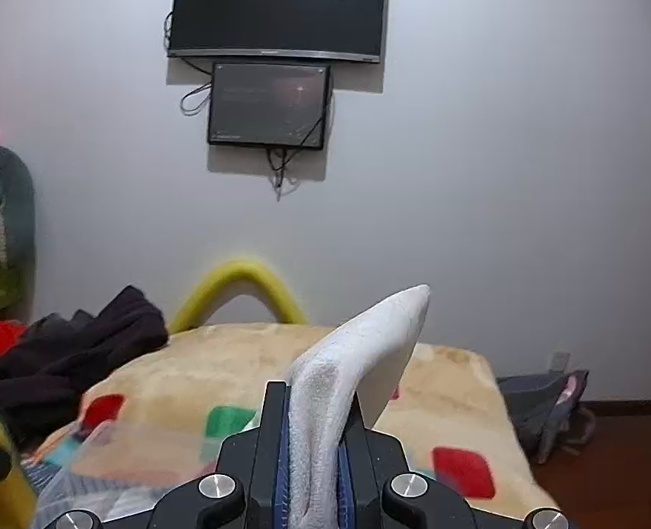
(1) Kindly provide the distance between the point located at <354, 367> and point <161, 247>.
Solution: about 1.63 m
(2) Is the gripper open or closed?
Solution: Closed on a white cloth
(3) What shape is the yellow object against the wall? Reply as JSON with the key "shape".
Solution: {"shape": "arch"}
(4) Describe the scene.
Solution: A black gripper holds a white cloth in front of a surface covered with a cream fabric that has red and green patches. Behind it is a pale wall with a dark screen and a smaller dark panel mounted below it, with cables hanging down. Dark clothing and a clear plastic container are on the left, and a grey bag is on the right.
